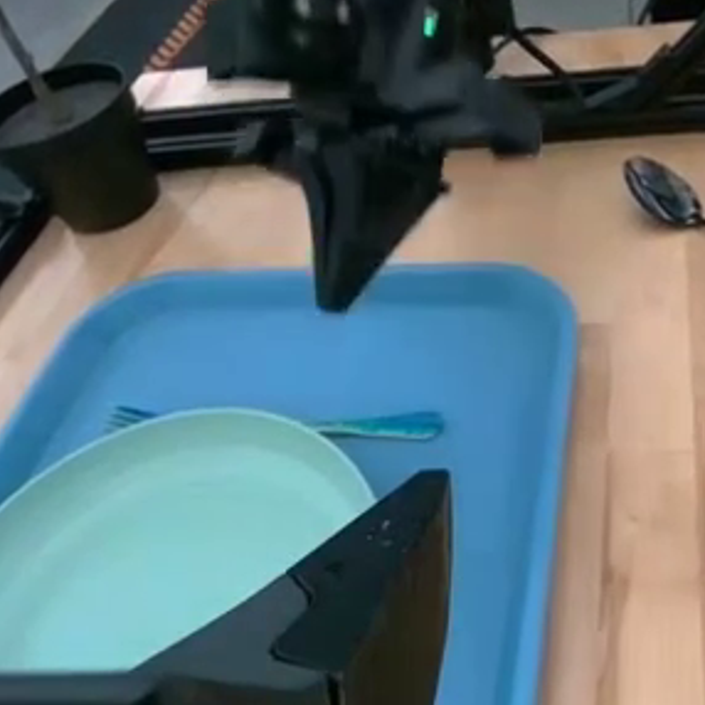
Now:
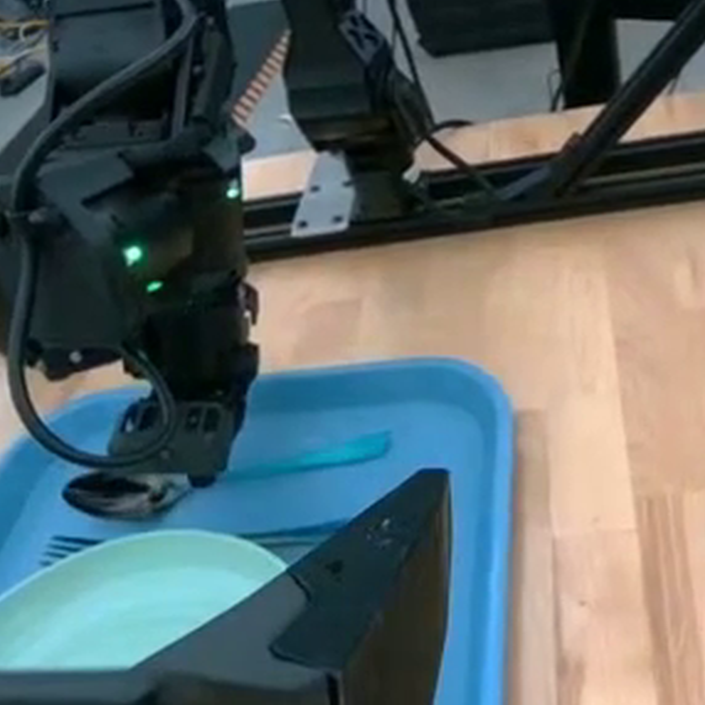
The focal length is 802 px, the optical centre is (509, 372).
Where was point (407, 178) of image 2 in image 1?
[489, 79]
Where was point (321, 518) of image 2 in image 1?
[384, 412]
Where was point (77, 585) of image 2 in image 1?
[138, 454]
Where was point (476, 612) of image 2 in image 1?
[526, 516]
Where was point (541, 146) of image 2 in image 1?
[625, 59]
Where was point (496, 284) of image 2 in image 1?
[569, 197]
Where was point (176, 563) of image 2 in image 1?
[234, 441]
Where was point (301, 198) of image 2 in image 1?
hidden
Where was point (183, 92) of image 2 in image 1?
moved
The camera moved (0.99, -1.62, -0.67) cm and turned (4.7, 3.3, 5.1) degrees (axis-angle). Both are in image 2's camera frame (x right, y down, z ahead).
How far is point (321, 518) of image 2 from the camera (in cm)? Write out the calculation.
Match in image 1: (384, 412)
Lens distortion: small
Corrected for the turn = (384, 412) rotated by (-4.7, -3.3, -5.1) degrees = (342, 492)
Disparity in y = 492 - 518 = -26 px
Pixels from centre = 492 - 372 = 120 px
Depth = (focal length × move down - pixels from centre × move ahead) / disparity = (802 × (-1.62) - 120 × (-0.67)) / (-26) = (-1299.24 - (-80.4)) / (-26) = -1218.84 / (-26) = 46.9 cm
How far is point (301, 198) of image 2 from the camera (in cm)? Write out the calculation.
Match in image 1: hidden, so can't triangulate
Estimated depth ≈ 69.8 cm
